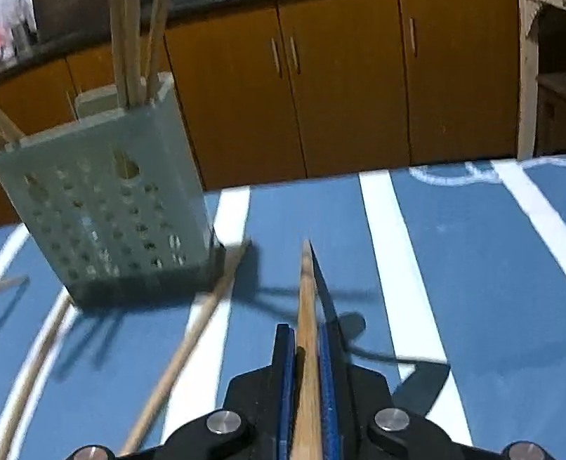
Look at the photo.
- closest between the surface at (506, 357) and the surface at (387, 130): The surface at (506, 357)
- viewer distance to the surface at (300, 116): 1.44 metres
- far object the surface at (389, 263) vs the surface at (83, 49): The surface at (83, 49)
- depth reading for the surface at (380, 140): 1.48 metres
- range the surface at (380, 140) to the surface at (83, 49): 1.10 metres
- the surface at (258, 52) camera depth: 1.31 metres
